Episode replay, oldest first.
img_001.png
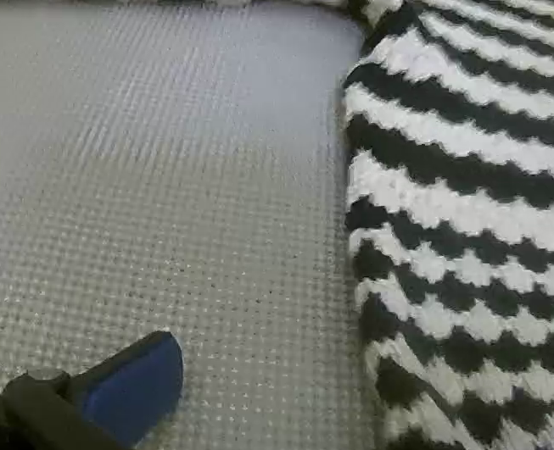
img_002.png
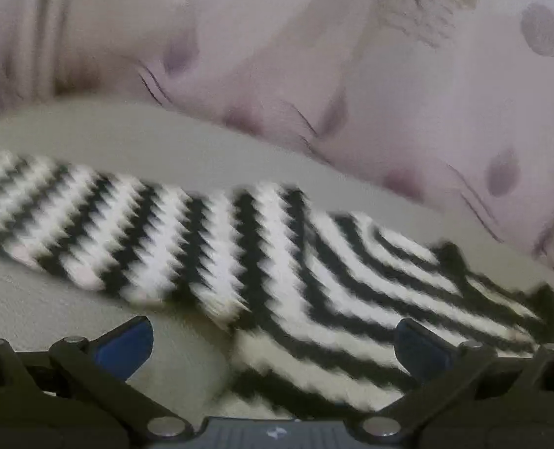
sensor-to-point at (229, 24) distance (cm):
45.8
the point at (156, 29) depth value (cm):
46.3
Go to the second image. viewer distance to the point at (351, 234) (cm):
32.7
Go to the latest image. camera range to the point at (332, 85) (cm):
46.0
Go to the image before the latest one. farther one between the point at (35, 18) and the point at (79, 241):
point at (35, 18)
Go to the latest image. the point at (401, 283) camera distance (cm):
28.6
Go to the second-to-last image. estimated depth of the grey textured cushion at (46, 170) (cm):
20.3
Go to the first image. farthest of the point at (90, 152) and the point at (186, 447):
point at (90, 152)
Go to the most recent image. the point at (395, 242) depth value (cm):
35.2
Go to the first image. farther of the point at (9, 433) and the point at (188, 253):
point at (188, 253)
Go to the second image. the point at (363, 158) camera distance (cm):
49.4
